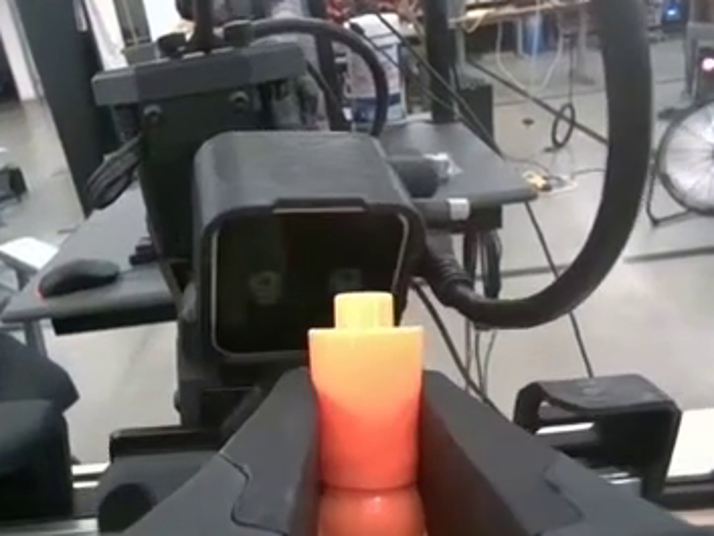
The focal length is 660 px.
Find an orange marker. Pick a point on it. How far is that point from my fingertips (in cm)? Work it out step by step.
Where the fingertips would meet: at (364, 391), depth ≈ 10.9 cm
Orange marker: at (365, 354), depth ≈ 9.3 cm
Forward = object depth - fingertip depth = 9.3 - 10.9 = -1.6 cm
Right of the fingertips ≈ -0.1 cm
Down from the fingertips ≈ -0.8 cm
Distance = √(forward² + right² + down²) = √((-1.6)² + (-0.1)² + (-0.8)²) = 1.8 cm
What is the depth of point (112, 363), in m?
2.638
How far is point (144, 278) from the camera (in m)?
0.996
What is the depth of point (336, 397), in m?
0.094
